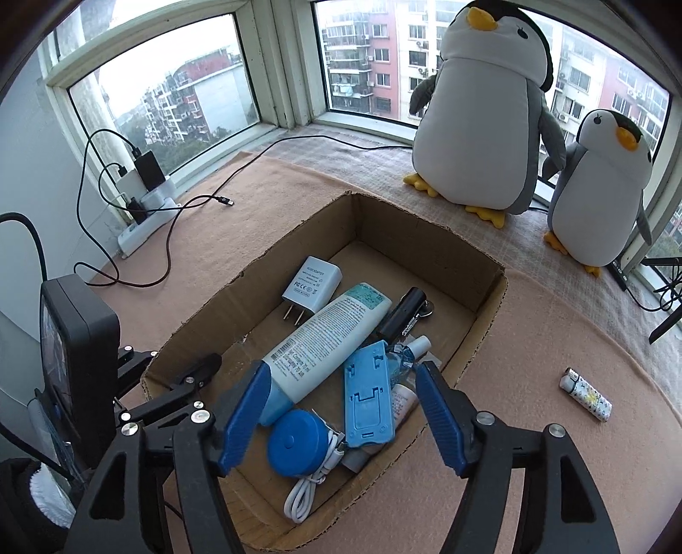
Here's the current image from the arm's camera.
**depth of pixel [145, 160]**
~30.1 cm

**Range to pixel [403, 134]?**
~41.2 cm

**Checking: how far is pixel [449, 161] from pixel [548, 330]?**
~22.5 cm

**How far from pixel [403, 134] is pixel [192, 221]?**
~39.7 cm

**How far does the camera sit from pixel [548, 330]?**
~20.8 cm

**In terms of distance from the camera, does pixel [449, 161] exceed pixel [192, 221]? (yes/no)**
no

